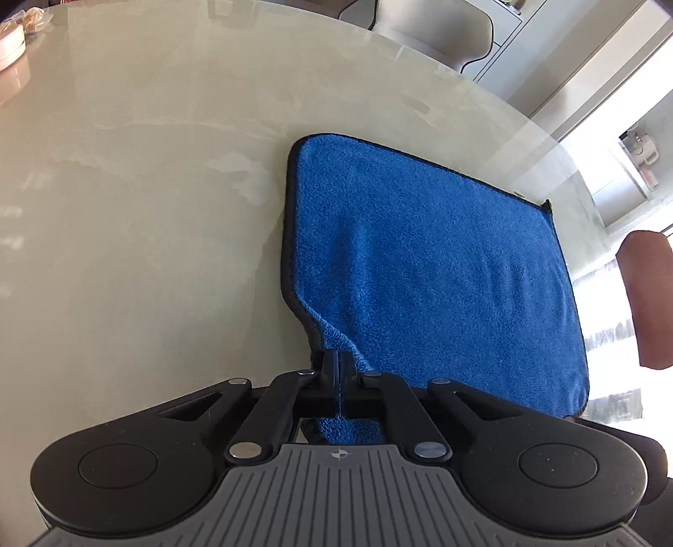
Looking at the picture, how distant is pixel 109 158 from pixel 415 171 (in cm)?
26.1

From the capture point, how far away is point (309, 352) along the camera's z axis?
0.587 feet

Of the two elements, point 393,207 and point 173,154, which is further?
point 393,207

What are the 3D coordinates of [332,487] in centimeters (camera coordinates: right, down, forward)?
(-0.1, 3.8, 5.1)

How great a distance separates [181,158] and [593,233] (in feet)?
2.135

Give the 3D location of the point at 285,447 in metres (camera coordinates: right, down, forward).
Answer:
(-0.011, 0.035, 0.062)

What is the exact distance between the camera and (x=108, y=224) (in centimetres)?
16.0

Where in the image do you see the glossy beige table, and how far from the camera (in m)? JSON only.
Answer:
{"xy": [147, 210], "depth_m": 0.174}

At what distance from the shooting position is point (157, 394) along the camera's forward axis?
0.138 meters

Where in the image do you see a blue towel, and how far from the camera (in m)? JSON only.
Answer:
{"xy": [428, 261], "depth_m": 0.236}

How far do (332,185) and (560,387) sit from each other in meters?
0.289

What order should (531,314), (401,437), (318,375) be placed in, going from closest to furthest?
(401,437) < (318,375) < (531,314)

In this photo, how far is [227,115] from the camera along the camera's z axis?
22.9cm

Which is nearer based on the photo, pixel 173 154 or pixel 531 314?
pixel 173 154

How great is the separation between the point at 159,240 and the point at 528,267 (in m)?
0.332

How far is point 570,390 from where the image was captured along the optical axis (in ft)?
0.832

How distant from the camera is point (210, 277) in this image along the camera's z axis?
17.4 centimetres

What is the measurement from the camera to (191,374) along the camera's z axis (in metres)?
0.149

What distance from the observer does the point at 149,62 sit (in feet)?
0.743
